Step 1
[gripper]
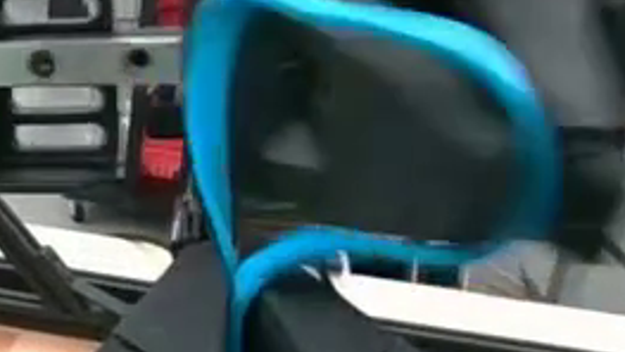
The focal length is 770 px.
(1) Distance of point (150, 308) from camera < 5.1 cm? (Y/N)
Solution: N
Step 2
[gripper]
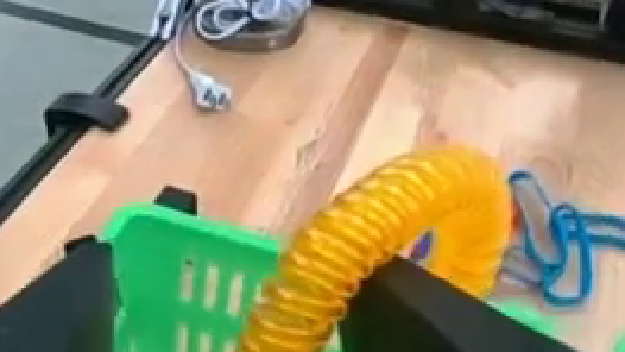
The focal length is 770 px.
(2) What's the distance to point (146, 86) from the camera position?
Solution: 59.5 cm
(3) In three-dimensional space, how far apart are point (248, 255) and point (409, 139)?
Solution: 38.4 cm
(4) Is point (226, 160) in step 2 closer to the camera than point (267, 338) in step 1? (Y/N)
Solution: N
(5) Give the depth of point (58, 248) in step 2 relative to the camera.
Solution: 46.0 cm
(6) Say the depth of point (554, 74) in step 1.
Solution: 11.0 cm
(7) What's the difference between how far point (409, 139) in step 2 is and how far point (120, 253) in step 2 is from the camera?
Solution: 37.4 cm
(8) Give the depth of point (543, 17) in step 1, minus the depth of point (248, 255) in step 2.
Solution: -7.8 cm
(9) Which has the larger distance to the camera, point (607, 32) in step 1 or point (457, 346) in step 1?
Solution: point (457, 346) in step 1
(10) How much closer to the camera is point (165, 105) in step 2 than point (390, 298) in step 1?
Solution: 13.5 cm
